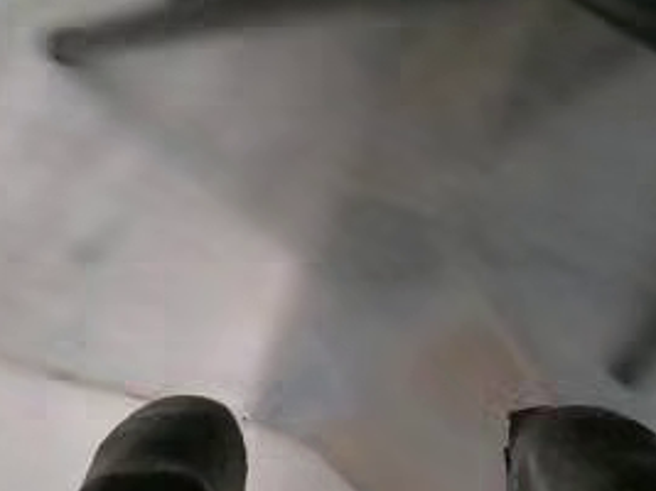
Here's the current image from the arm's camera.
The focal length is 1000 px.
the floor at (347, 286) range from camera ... 66.1 cm
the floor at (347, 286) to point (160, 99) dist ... 17.8 cm
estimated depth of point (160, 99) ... 67.5 cm
